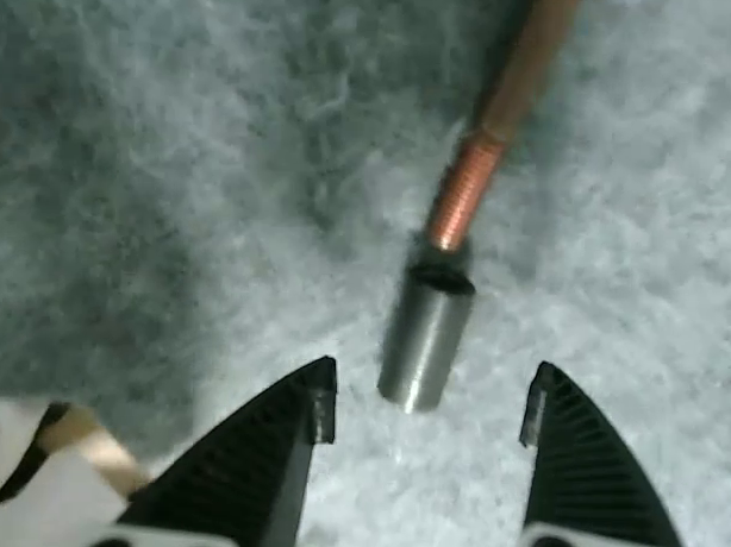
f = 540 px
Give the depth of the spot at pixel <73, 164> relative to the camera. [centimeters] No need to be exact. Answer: About 13 centimeters
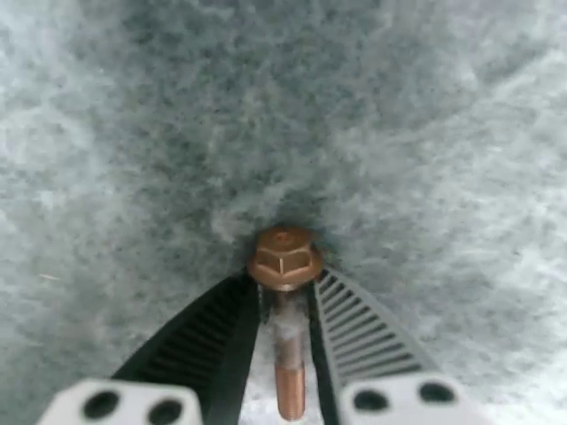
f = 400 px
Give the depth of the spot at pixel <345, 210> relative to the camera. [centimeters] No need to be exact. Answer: About 11 centimeters
